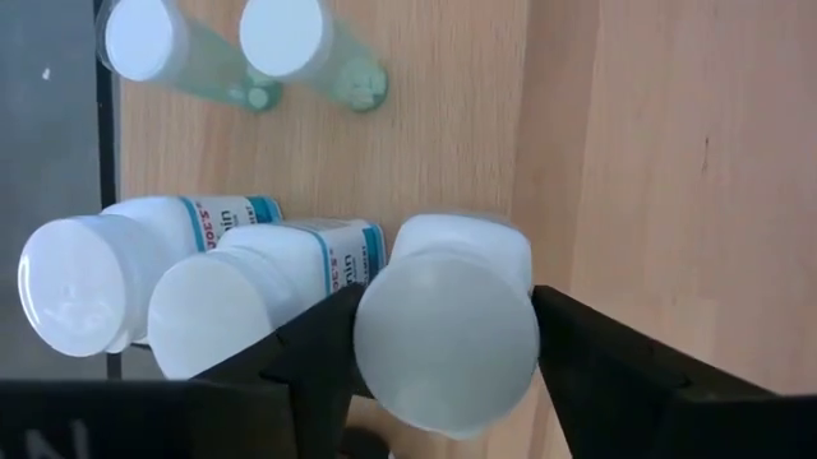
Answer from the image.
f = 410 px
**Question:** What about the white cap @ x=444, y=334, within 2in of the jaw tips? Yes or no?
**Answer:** yes

